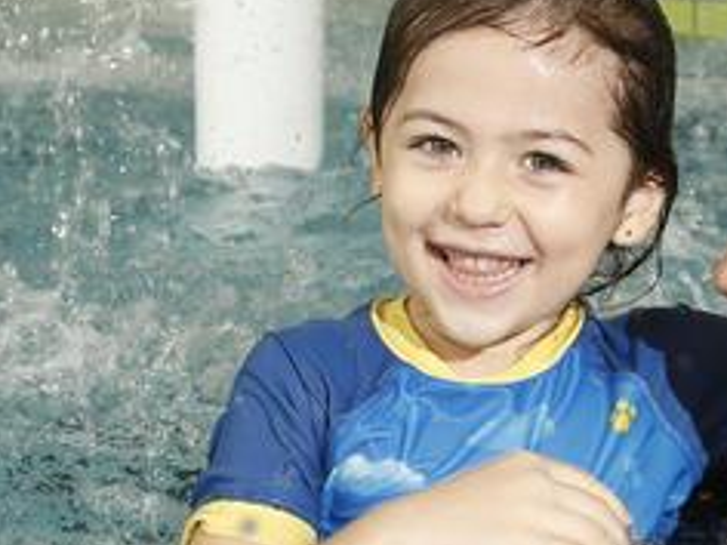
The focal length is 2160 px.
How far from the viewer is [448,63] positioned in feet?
7.70

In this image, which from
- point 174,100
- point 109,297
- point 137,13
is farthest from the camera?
point 137,13

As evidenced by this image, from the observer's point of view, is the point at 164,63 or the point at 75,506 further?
the point at 164,63

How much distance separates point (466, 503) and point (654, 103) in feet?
2.07

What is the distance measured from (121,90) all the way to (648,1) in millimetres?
7208

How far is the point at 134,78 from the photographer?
32.7 ft

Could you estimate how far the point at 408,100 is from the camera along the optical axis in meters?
2.38

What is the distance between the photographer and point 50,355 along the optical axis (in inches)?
189

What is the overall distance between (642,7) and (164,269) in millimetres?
3364

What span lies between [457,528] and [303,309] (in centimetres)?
314

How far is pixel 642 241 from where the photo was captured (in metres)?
2.56

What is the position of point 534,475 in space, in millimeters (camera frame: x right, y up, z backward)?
(163, -194, -2058)

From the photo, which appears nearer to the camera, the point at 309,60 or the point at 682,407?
the point at 682,407

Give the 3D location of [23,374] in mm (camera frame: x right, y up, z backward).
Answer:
(-729, -218, -4662)

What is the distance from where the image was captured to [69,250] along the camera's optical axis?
6072 mm

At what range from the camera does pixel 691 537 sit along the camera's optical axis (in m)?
2.41

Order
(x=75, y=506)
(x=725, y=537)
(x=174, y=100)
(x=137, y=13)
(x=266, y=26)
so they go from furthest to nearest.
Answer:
(x=137, y=13)
(x=174, y=100)
(x=266, y=26)
(x=75, y=506)
(x=725, y=537)

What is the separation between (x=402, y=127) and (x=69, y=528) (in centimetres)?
148

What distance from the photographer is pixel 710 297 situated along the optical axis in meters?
5.19

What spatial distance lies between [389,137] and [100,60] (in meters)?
8.39

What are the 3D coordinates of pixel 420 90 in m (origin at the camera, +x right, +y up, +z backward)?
(0.06, 0.20, -2.36)

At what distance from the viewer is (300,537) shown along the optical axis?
2.31 m

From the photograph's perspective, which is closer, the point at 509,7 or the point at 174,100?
the point at 509,7
